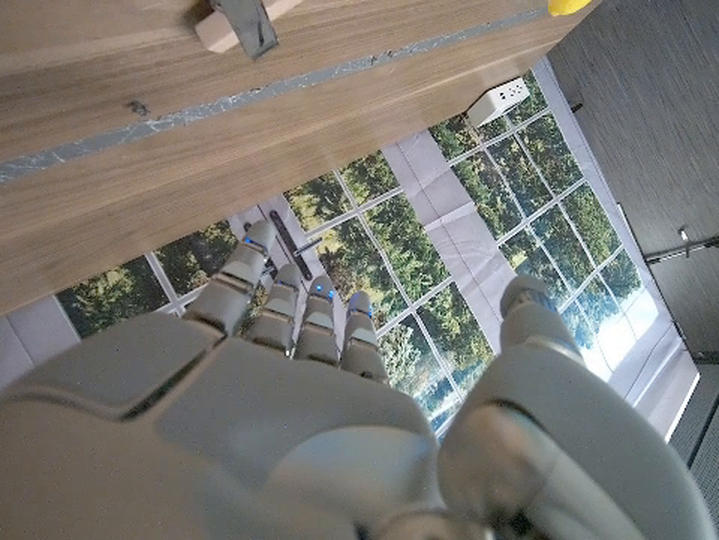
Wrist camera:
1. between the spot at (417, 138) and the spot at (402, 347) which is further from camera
The spot at (417, 138) is further away.
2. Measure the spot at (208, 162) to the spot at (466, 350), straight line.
It comes to 525 mm.
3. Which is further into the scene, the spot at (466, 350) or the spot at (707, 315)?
I think the spot at (707, 315).
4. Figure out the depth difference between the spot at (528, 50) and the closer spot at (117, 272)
The spot at (528, 50) sits 193 mm further back.
